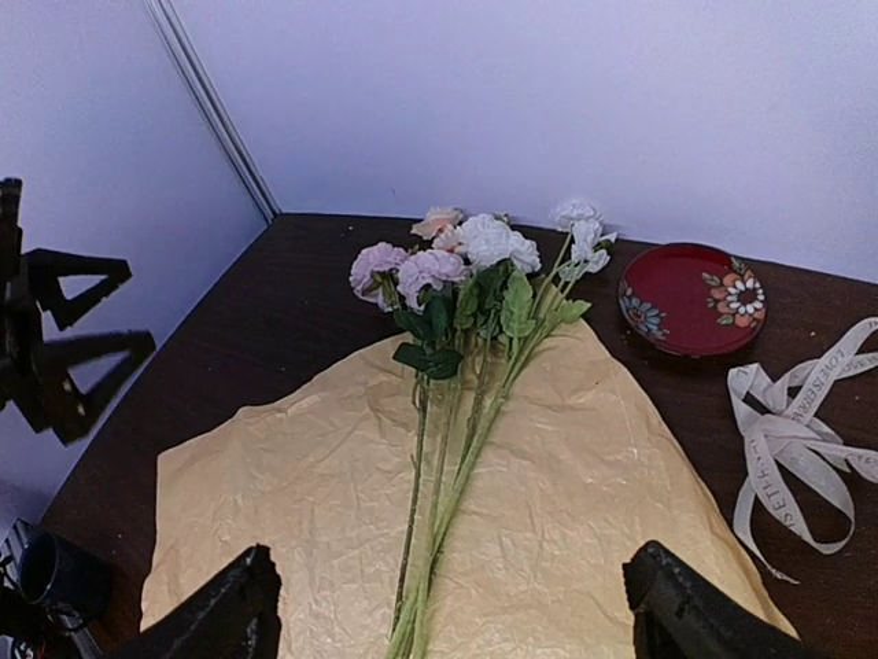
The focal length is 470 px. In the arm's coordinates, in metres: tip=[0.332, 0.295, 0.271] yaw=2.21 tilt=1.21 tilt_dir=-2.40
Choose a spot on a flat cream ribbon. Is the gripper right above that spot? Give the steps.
Flat cream ribbon: at (789, 440)
Spot straight below the gripper: (548, 651)
Offset right in the picture ≈ 0.212 m
Offset up in the picture ≈ 0.113 m
Picture right, in the arm's axes = (cos(yaw), sin(yaw)) = (cos(2.21), sin(2.21)) = (-0.597, 0.803)
Picture up, in the arm's axes = (-sin(yaw), cos(yaw)) = (-0.803, -0.597)
Move = offset right * picture right + offset up * picture up = 0.212 * (-0.597, 0.803) + 0.113 * (-0.803, -0.597) = (-0.217, 0.103) m
Goal = tip + move = (0.332, 0.295) + (-0.217, 0.103) = (0.115, 0.398) m
Length of the move = sqrt((-0.217)^2 + 0.103^2) = 0.240 m
Lined up (within 0.02 m)? 0.240 >= 0.02, so no
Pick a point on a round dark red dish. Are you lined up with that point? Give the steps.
Round dark red dish: at (686, 295)
Spot straight below the gripper: (548, 651)
Offset right in the picture ≈ 0.187 m
Offset up in the picture ≈ 0.301 m
Picture right, in the arm's axes = (cos(yaw), sin(yaw)) = (cos(2.21), sin(2.21)) = (-0.597, 0.803)
Picture up, in the arm's axes = (-sin(yaw), cos(yaw)) = (-0.803, -0.597)
Move = offset right * picture right + offset up * picture up = 0.187 * (-0.597, 0.803) + 0.301 * (-0.803, -0.597) = (-0.353, -0.030) m
Goal = tip + move = (0.332, 0.295) + (-0.353, -0.030) = (-0.021, 0.265) m
Length of the move = sqrt((-0.353)^2 + (-0.030)^2) = 0.354 m
Lined up (within 0.02 m)? 0.354 >= 0.02, so no
